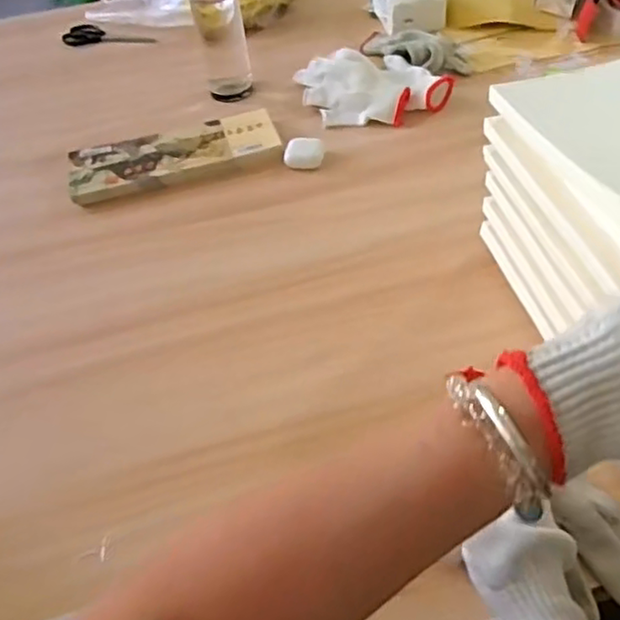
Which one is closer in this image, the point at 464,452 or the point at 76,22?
the point at 464,452

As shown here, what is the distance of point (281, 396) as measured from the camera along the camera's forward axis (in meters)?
0.599

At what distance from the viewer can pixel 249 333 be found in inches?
25.36

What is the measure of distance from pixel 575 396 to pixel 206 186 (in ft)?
1.906

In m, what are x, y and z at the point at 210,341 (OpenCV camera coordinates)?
(-0.093, 0.026, 0.641)

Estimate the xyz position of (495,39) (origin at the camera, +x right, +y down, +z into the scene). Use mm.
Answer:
(290, -426, 960)

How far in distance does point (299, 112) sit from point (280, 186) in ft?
0.494

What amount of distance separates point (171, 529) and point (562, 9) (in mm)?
915

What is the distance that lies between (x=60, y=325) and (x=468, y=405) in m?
0.497

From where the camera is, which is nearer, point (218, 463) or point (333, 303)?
point (218, 463)

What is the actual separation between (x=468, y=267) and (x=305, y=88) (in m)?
0.386

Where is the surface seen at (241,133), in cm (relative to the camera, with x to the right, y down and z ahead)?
(-8.6, -23.2, 82.2)

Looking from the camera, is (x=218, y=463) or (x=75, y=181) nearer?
(x=218, y=463)

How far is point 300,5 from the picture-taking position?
107.2 cm

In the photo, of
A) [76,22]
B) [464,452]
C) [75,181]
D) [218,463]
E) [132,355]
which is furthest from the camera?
[76,22]

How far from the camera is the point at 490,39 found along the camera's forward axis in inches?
37.87

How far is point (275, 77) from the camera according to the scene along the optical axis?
3.043 ft

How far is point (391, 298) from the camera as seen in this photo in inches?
25.90

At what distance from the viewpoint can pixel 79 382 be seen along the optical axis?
62.2 centimetres

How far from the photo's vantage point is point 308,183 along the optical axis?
0.779 m

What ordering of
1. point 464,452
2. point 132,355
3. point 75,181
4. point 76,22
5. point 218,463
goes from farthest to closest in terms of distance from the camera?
point 76,22
point 75,181
point 132,355
point 218,463
point 464,452

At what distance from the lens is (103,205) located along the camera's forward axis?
2.556 feet

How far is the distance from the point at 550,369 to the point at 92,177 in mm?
650
